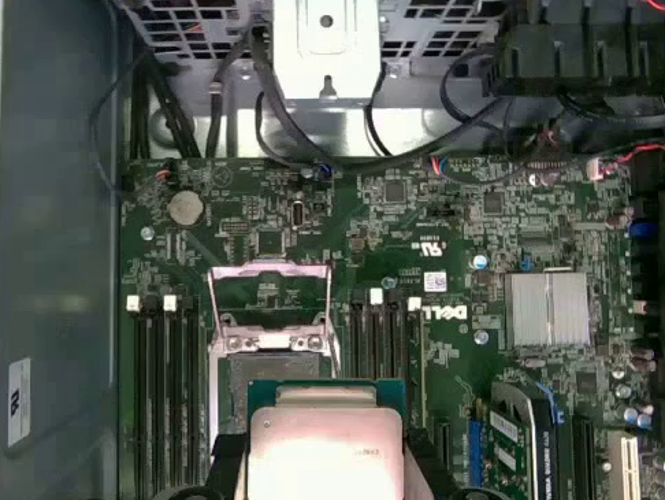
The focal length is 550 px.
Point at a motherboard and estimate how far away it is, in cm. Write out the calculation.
Location: (471, 282)
Edges: (121, 321), (650, 353)
Apparent span = √((650 - 121)² + (353 - 321)²) = 530 px
Physical span ≈ 31.7 cm
Distance = focal length × physical span / apparent span = 550 × 31.7 / 530 = 32.9 cm
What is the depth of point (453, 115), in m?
0.344
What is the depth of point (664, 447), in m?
0.306
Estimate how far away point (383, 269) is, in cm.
33.3
